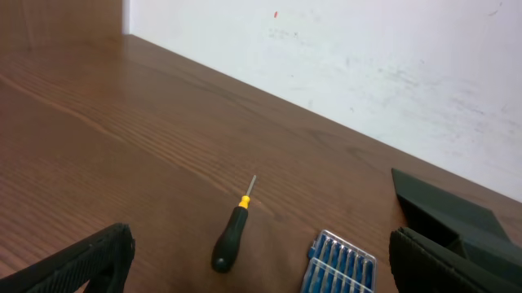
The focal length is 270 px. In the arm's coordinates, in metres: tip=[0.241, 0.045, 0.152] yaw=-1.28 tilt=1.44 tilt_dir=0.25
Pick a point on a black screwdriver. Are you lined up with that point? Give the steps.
Black screwdriver: at (232, 237)
Going straight down, the gripper lands: below the image
Gap right in the image: about 0.014 m
Gap up in the image: about 0.111 m
Image right, in the arm's axes = (cos(yaw), sin(yaw)) = (cos(-1.28), sin(-1.28)) = (0.287, -0.958)
Image up, in the arm's axes = (-sin(yaw), cos(yaw)) = (0.958, 0.287)
Move = gap right * image right + gap up * image up = 0.014 * (0.287, -0.958) + 0.111 * (0.958, 0.287) = (0.110, 0.018) m
Target = tip + move = (0.241, 0.045) + (0.110, 0.018) = (0.351, 0.063) m
Length of the move = sqrt(0.110^2 + 0.018^2) = 0.111 m
Lined up (within 0.02 m)? 0.111 >= 0.02, so no
